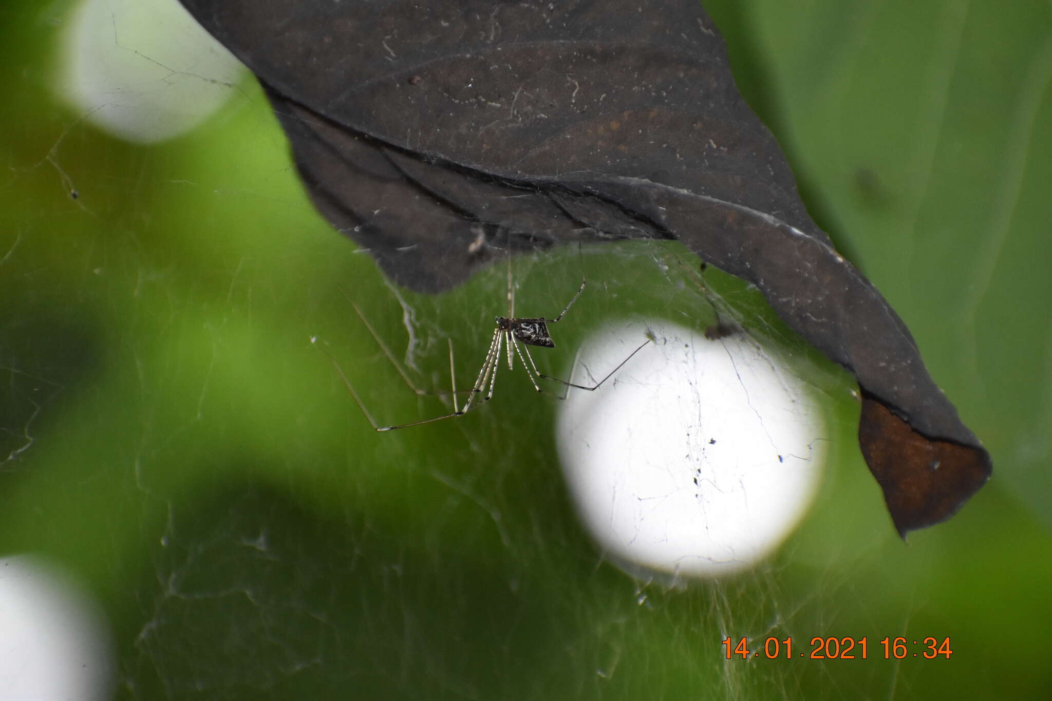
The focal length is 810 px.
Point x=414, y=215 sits 8.4 cm from the camera.
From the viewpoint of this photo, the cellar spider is 10.0 cm away.
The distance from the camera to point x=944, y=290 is 8.9 cm.
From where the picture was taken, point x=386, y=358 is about 9.5 cm away.
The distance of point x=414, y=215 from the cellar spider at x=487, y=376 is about 2.5 cm.
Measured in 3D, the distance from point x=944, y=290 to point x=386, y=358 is 6.3 cm.
